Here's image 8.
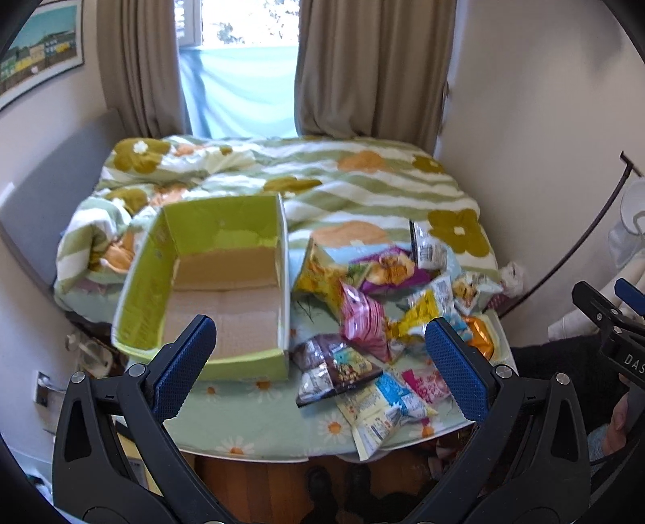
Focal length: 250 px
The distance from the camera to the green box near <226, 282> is 18.4 inches.
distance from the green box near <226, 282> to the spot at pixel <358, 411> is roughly 13.4 inches
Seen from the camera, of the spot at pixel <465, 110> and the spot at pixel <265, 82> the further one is the spot at pixel <265, 82>.
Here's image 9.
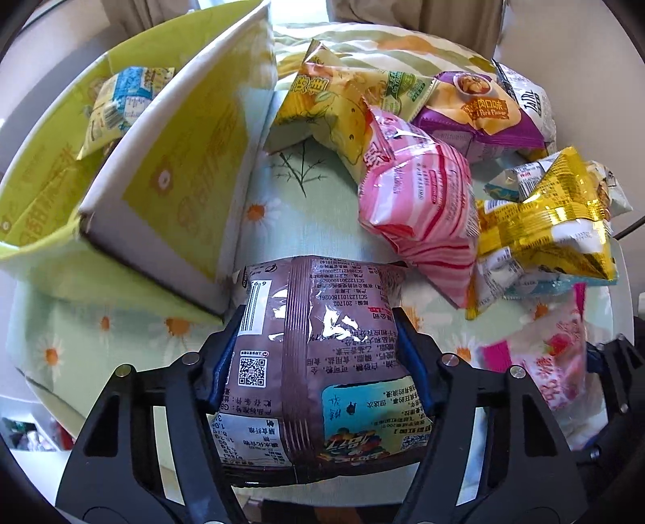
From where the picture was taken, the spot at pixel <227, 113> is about 4.8 inches away.
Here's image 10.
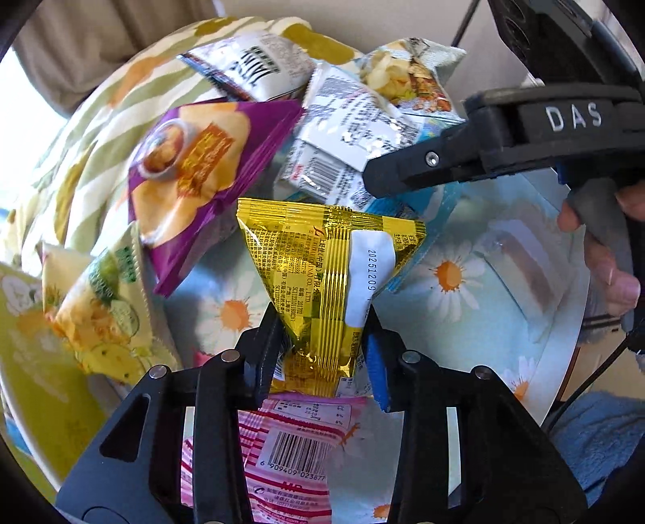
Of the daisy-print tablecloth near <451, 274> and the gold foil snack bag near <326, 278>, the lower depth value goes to the gold foil snack bag.
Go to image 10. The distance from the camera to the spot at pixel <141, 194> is 4.4 inches.
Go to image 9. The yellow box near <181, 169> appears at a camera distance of 3.3 inches.
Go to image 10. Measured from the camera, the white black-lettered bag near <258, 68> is 5.1 inches away.
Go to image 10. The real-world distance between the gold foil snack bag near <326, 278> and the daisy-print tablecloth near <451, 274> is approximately 4.8 inches.
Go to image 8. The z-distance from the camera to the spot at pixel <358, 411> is 11.4 inches.
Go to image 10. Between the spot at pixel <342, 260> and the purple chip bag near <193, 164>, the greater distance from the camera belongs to the purple chip bag near <193, 164>.
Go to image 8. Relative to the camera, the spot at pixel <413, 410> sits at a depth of 10.7 inches.
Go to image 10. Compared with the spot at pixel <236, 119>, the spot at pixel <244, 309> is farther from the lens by 1.6 inches.
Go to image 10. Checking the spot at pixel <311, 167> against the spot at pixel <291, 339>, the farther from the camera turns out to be the spot at pixel <311, 167>.
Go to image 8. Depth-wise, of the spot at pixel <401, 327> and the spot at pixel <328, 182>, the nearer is the spot at pixel <401, 327>.
